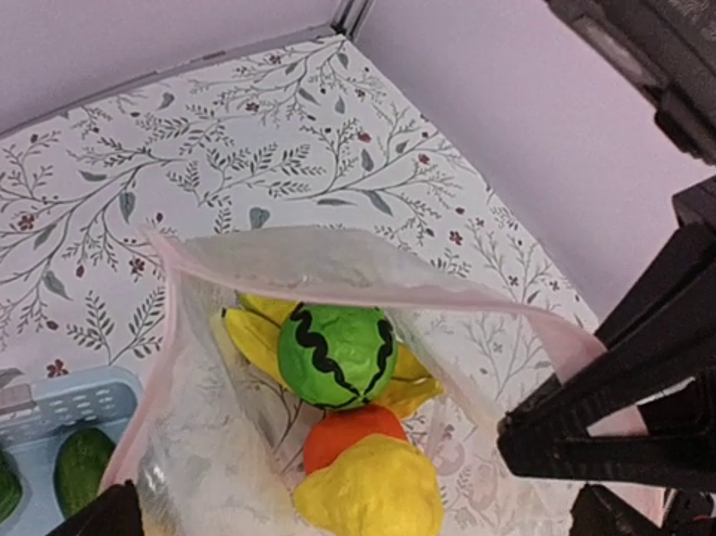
### If I drew a straight line from the spot at pixel [52, 451] to the spot at pixel [334, 375], how long would it be (cm)? Roughly is fine. Spell it out.
twenty-one centimetres

### If I drew a straight line from the spot at pixel [381, 121] to the spot at pixel [249, 99], how long would it be (cm)? Roughly is fine. Spell it out.
sixteen centimetres

### If I drew a straight line from the spot at pixel [249, 407] to the spot at pixel [621, 317], how long would it be (cm)? Roughly is fine. Spell it out.
thirty centimetres

### Checking: how far is the spot at pixel [334, 375] from my camera right now (cm)? Roughly is fine. Spell it out.
thirty centimetres

### Estimate how far from the lens the spot at pixel [381, 121] is. Report lengths in cm. Roughly is fine. Spell it out.
fifty-seven centimetres

